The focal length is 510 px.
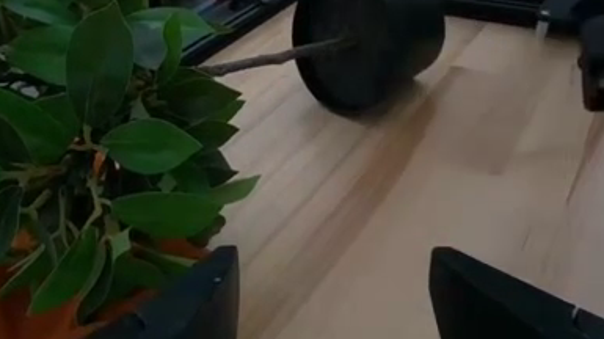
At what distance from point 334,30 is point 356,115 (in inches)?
3.07

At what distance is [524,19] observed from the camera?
1.938 ft

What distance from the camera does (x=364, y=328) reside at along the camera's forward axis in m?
0.291

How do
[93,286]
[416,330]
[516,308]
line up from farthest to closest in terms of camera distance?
[416,330]
[93,286]
[516,308]

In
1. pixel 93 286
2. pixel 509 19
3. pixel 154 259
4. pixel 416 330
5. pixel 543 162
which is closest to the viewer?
pixel 93 286

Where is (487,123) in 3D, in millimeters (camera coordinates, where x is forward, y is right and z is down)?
(447, 161, -40)

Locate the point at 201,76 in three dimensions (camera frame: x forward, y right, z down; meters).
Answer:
(0.237, -0.047, -0.043)

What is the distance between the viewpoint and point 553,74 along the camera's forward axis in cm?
50.5

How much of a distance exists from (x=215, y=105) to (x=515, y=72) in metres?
0.380

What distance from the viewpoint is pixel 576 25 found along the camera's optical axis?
0.546 m

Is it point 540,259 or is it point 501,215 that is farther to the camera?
point 501,215

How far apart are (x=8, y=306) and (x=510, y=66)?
1.590 ft

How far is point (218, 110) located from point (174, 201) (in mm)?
52

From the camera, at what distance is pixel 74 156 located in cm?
21.0

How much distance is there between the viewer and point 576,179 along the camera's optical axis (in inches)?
14.98

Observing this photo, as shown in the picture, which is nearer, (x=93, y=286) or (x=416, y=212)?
(x=93, y=286)

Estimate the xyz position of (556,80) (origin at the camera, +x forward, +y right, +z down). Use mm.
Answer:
(496, 245, -85)

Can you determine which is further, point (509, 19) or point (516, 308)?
point (509, 19)

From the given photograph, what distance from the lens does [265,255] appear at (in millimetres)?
342

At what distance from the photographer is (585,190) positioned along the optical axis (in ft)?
1.215

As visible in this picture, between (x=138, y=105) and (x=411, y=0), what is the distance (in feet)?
0.997

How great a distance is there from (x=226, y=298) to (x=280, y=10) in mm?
637

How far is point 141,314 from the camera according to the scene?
0.239 ft
